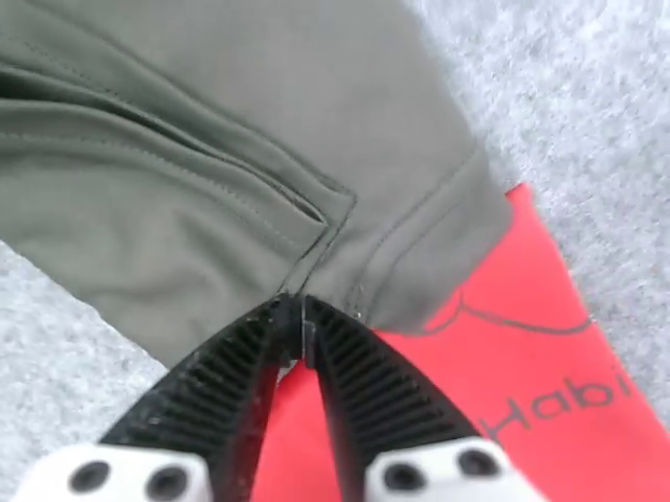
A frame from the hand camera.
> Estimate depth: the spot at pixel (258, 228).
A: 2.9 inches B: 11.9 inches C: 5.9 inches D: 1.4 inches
C
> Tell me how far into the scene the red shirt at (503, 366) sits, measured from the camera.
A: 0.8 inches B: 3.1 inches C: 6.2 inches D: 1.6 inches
C
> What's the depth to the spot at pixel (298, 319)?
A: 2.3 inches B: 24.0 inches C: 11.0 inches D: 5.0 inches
D
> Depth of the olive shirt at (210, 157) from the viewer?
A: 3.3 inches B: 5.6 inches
B
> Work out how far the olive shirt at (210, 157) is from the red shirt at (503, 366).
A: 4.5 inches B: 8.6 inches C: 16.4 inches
A
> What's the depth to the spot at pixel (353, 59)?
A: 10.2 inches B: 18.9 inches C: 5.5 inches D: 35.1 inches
C
